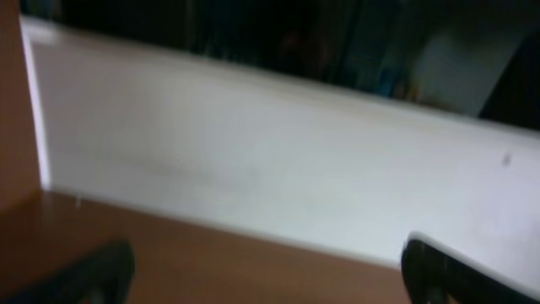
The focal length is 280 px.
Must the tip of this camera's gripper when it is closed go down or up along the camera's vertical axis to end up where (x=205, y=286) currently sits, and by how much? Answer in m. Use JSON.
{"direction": "down", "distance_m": 0.224}

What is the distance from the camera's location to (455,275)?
0.068 m

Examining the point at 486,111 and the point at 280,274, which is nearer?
the point at 280,274

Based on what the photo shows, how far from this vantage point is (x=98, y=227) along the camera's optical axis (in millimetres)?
608

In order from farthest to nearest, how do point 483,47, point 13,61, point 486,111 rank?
point 486,111
point 483,47
point 13,61

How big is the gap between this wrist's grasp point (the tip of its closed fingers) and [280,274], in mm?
550

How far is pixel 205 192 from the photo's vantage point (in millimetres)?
677

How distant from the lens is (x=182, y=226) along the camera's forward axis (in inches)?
26.48

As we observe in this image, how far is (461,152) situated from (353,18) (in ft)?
1.255

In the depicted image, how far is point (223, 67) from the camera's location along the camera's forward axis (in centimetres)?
57.5

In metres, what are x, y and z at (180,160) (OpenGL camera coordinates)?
(-0.219, -0.017, -0.652)

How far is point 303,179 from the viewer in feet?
2.109

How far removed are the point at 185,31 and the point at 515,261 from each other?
0.984 metres

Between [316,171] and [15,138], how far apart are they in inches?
26.68

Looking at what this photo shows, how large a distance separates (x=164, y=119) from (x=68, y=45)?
249mm

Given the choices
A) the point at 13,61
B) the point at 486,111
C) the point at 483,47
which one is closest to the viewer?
the point at 13,61

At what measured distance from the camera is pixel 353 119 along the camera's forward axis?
1.915 feet

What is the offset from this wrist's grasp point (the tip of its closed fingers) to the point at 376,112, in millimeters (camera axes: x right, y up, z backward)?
(221, 118, -480)

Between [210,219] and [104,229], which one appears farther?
[210,219]

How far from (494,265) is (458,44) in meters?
0.553

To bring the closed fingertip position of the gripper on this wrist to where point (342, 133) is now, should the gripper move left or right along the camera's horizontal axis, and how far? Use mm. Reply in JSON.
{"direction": "right", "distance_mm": 153}

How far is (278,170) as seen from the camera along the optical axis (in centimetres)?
63.9

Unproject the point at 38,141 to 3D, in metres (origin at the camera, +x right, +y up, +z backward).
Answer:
(-0.571, 0.028, -0.662)

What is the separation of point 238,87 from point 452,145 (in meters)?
0.477

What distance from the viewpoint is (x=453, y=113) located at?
0.676 meters

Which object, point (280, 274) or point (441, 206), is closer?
point (280, 274)

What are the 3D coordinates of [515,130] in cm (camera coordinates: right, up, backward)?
(52.6, 4.8, -58.5)
